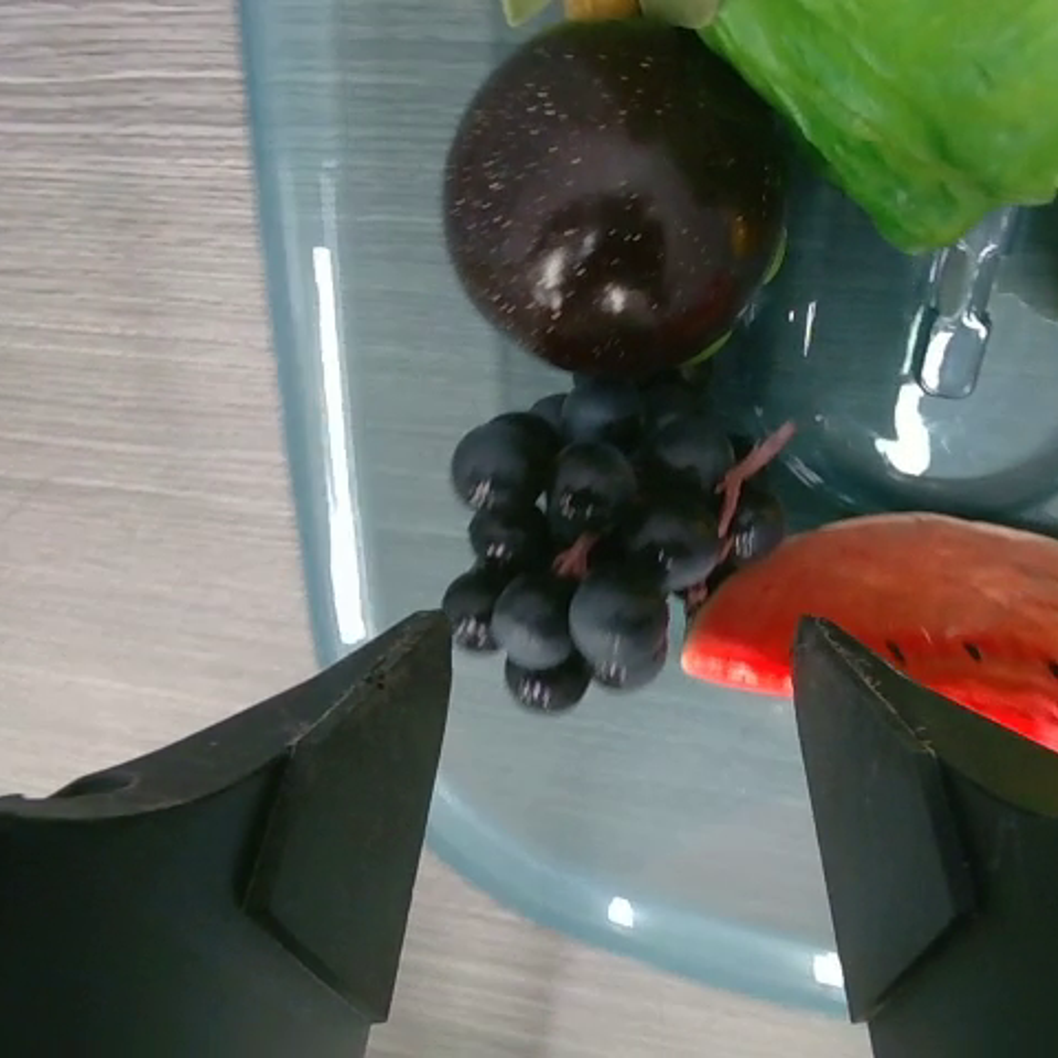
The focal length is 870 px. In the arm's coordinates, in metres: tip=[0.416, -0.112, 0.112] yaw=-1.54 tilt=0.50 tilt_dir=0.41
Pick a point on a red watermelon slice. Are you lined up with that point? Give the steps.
Red watermelon slice: at (1050, 638)
Where the gripper would land: (625, 613)
Error right in the image ≈ 0.084 m
Error up in the image ≈ -0.020 m
Image right, in the arm's axes = (cos(yaw), sin(yaw)) = (cos(-1.54), sin(-1.54)) = (0.031, -1.000)
Image up, in the arm's axes = (-sin(yaw), cos(yaw)) = (1.000, 0.031)
Move = error right × image right + error up × image up = 0.084 × (0.031, -1.000) + (-0.020) × (1.000, 0.031) = (-0.017, -0.085) m
Target = tip + move = (0.416, -0.112) + (-0.017, -0.085) = (0.399, -0.197) m
Length of the move = √((-0.017)² + (-0.085)²) = 0.087 m
Lined up (within 0.02 m)? 0.087 ≥ 0.02, so no
